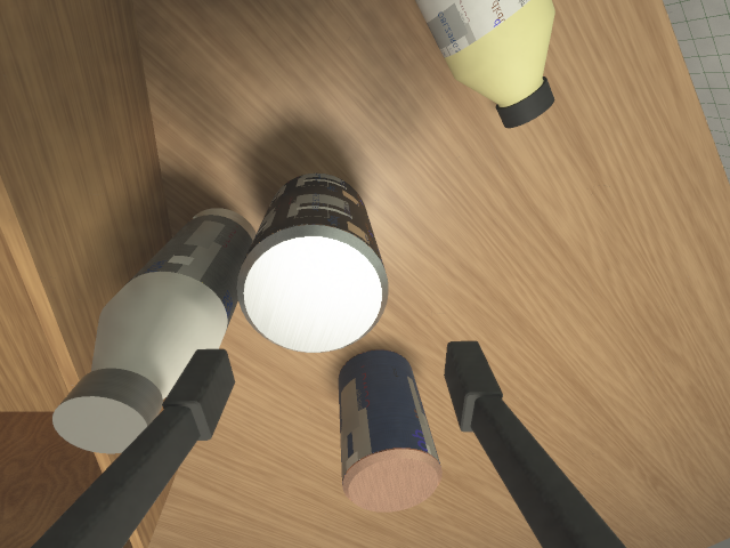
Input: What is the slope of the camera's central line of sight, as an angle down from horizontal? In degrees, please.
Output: roughly 61 deg
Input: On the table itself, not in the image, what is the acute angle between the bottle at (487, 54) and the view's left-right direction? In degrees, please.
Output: roughly 54 deg
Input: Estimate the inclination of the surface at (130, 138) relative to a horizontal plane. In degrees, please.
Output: roughly 90 deg
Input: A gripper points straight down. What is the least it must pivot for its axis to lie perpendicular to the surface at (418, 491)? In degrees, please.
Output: roughly 0 deg
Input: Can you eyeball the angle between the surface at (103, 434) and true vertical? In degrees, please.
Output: roughly 90 deg
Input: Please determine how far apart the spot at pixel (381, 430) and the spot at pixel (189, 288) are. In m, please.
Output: roughly 0.166 metres
